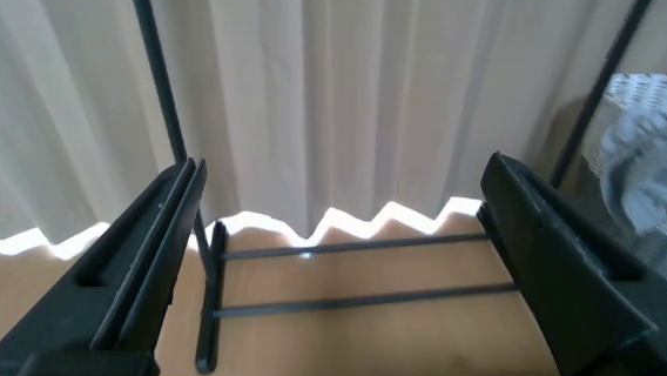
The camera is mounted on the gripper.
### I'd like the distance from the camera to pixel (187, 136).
About 86.2 cm.

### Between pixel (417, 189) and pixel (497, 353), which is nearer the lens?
Pixel (497, 353).

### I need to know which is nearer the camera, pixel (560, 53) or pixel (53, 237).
Pixel (560, 53).

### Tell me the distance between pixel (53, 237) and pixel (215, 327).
About 53.6 cm.

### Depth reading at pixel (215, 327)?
About 86.1 cm.

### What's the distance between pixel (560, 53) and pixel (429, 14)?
About 30.8 cm.

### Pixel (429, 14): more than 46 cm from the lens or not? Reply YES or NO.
YES.

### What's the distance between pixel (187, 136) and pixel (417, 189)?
About 60.1 cm.

